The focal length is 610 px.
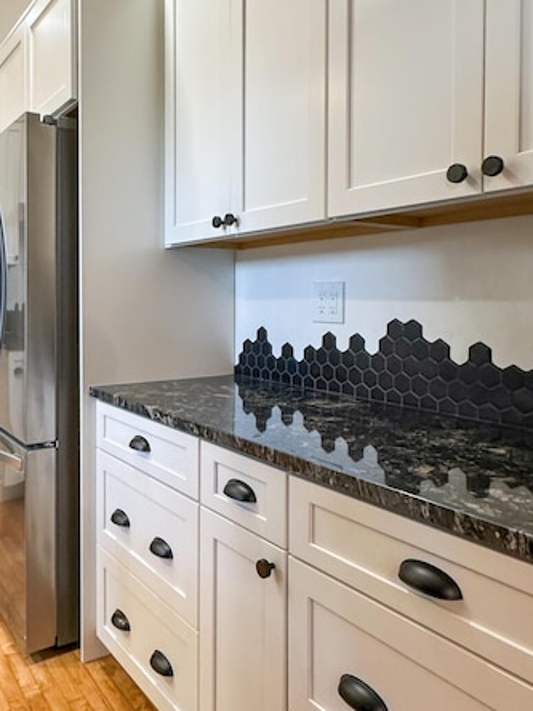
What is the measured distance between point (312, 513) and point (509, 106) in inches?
30.9

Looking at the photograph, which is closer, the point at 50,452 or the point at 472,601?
the point at 472,601

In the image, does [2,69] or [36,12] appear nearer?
[36,12]

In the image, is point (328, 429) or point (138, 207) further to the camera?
point (138, 207)

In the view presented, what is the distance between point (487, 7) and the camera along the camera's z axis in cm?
114

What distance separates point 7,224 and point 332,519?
156 centimetres

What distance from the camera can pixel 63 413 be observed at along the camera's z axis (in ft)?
6.44

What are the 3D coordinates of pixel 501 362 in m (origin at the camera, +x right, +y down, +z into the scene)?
(0.53, 0.02, 1.45)

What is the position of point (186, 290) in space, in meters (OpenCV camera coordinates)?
(-0.29, -0.22, 2.14)

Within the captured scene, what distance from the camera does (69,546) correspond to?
2.00 metres

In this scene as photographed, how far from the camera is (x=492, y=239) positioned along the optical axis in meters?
1.48

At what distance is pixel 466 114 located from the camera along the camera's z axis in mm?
1181

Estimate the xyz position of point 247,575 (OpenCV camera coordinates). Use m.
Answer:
(-0.04, 0.46, 1.27)

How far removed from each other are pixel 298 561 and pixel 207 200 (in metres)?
1.15

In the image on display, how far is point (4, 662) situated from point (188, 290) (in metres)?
1.41

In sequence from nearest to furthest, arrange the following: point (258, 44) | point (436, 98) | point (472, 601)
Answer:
1. point (472, 601)
2. point (436, 98)
3. point (258, 44)

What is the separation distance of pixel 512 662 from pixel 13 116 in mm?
2602

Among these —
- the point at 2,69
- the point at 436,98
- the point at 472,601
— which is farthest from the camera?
the point at 2,69

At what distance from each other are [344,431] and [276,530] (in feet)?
0.97

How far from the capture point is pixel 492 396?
4.80ft

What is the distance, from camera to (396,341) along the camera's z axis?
1.69 meters

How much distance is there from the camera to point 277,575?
1168 mm

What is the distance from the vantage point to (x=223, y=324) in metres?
2.23
